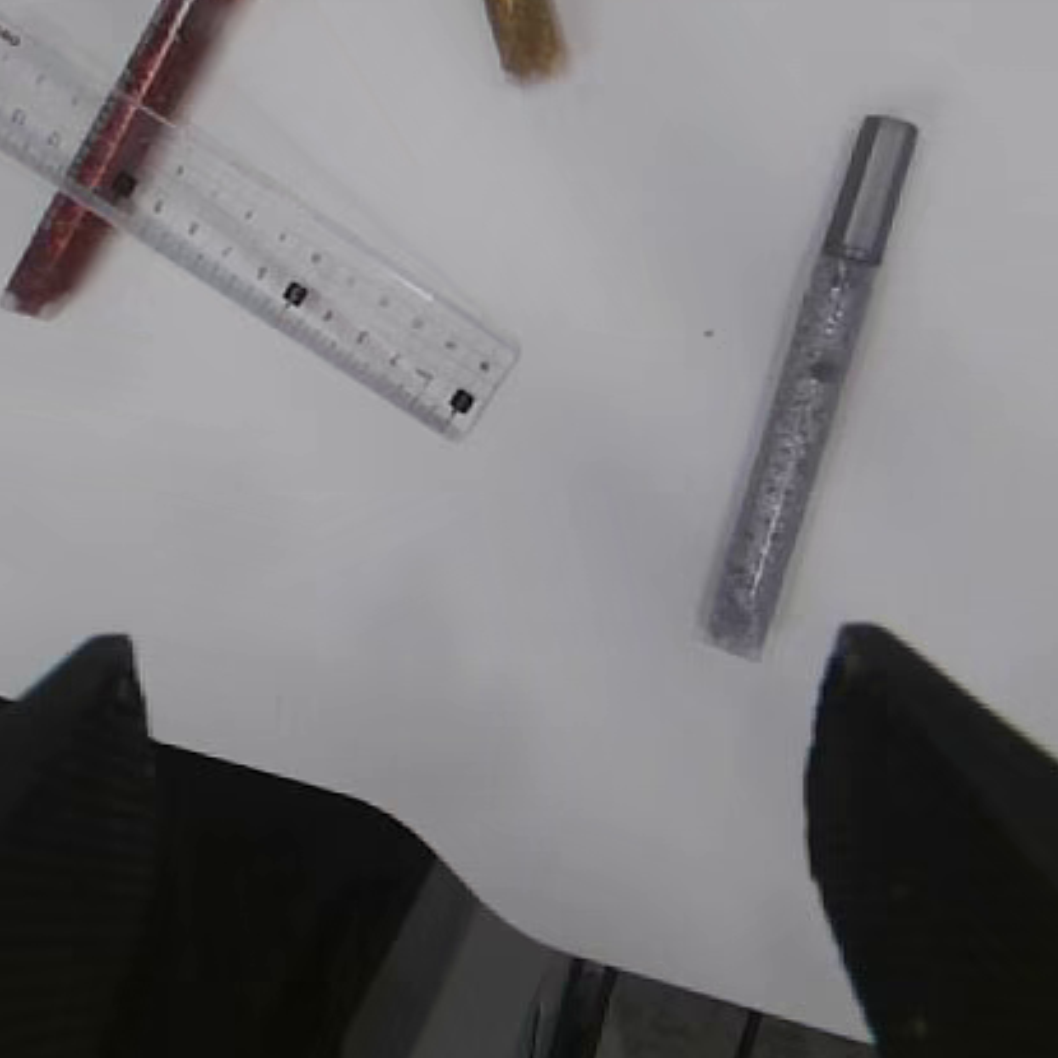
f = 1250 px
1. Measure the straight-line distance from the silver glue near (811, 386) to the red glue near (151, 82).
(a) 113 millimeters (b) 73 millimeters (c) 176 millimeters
c
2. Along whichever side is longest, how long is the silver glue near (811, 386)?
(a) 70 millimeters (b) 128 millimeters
b
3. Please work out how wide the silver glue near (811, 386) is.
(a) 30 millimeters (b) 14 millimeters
b
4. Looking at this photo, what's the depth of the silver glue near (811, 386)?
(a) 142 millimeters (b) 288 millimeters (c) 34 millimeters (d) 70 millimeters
b
